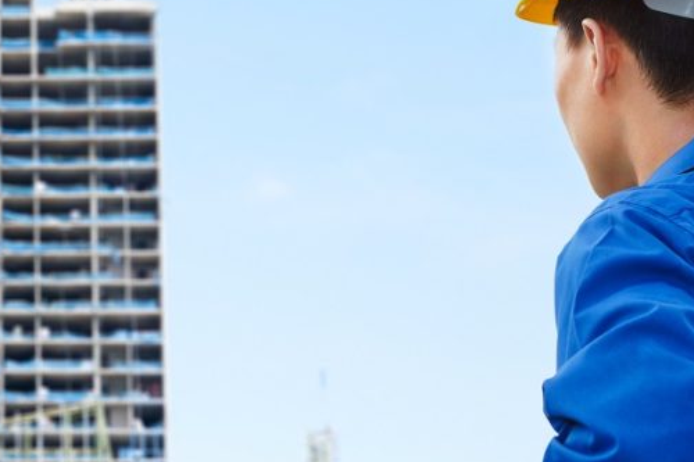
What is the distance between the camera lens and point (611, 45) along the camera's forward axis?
6.78ft

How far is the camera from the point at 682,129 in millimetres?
2069

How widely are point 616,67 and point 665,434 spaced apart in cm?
51

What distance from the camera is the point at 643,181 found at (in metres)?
2.09

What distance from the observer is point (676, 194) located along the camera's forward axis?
1901 millimetres

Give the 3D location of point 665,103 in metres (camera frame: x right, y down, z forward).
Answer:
(0.32, -0.13, 2.07)

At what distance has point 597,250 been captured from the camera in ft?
6.06

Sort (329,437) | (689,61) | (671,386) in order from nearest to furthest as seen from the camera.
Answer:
1. (671,386)
2. (689,61)
3. (329,437)

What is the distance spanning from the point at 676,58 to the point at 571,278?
295mm

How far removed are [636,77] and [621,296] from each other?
363 mm

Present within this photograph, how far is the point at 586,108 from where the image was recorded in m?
2.09

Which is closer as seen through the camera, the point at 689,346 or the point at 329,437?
the point at 689,346

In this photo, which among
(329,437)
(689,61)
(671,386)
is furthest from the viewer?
(329,437)

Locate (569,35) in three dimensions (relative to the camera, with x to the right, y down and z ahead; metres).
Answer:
(0.23, -0.20, 2.12)

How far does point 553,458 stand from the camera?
5.71 feet

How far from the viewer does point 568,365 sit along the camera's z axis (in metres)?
1.76

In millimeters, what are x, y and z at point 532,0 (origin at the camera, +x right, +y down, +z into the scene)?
(206, -257, 2279)

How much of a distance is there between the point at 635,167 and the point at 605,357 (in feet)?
1.38

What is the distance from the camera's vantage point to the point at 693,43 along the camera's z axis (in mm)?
2055

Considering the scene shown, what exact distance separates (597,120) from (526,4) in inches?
10.1

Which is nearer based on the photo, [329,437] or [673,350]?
[673,350]

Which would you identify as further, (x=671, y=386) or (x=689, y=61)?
(x=689, y=61)

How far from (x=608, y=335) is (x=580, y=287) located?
0.33 feet
